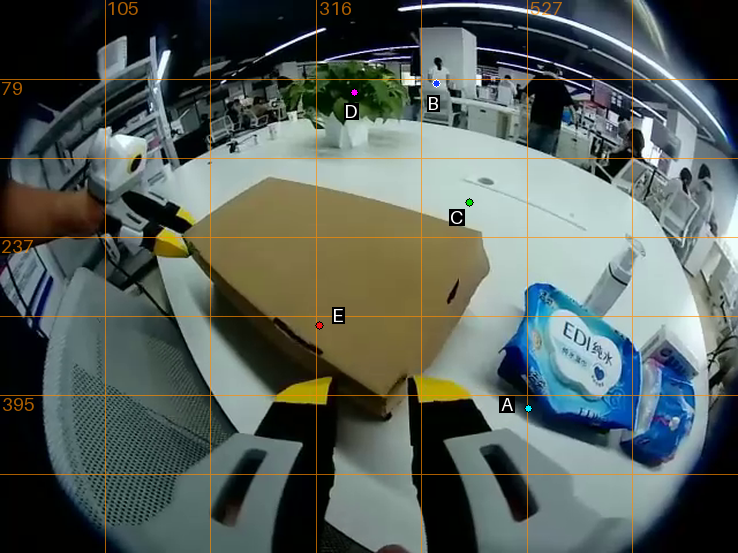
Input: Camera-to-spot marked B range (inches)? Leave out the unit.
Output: 149.4
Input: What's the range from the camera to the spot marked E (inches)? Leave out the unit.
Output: 5.3
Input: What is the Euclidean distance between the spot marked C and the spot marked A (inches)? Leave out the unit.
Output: 14.1
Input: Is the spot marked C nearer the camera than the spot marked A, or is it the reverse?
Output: spot marked A
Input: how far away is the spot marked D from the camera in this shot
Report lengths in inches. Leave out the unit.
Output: 21.6
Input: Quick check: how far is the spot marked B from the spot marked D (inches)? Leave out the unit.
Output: 194.4
